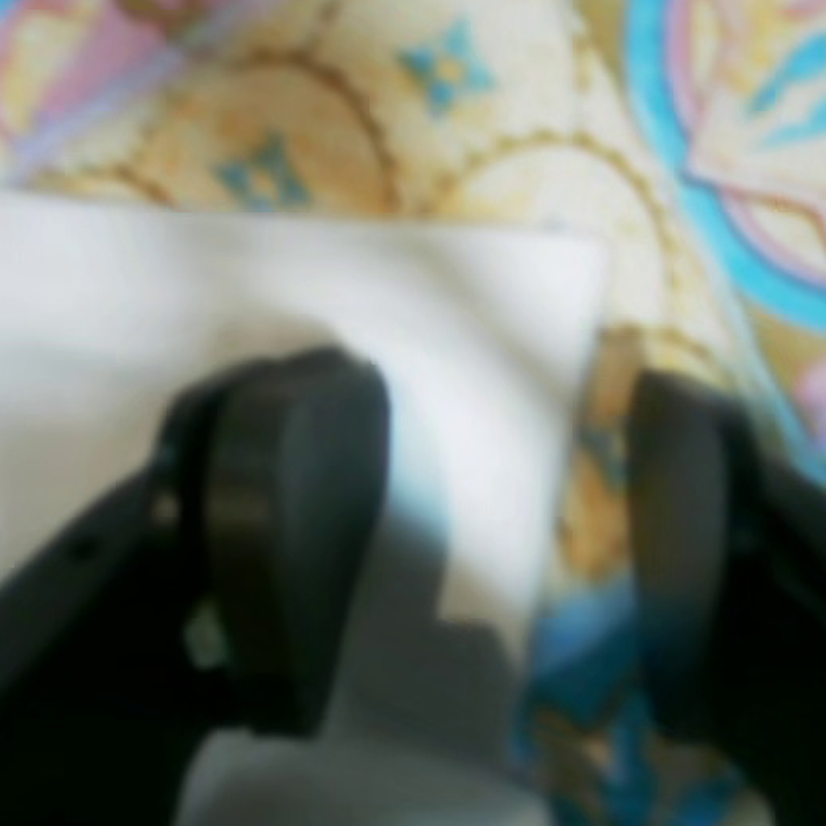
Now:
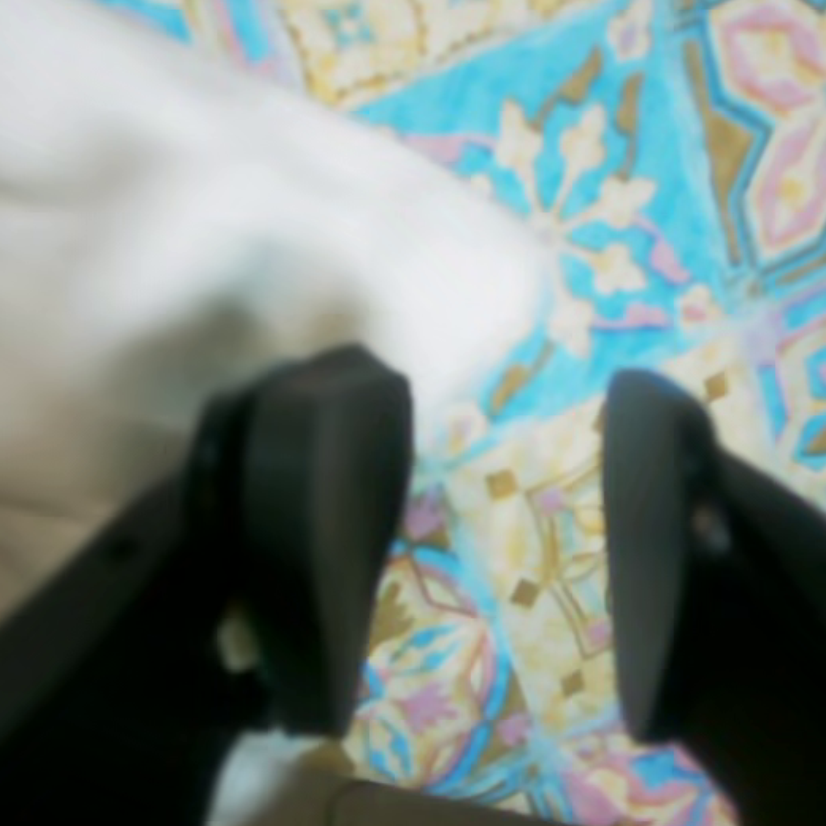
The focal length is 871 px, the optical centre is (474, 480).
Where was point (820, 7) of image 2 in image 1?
out of view
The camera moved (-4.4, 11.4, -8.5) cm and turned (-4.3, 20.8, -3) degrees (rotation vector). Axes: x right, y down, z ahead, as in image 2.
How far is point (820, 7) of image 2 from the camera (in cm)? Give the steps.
Same point in image 1: out of view, so can't triangulate
Depth ≈ 22.3 cm
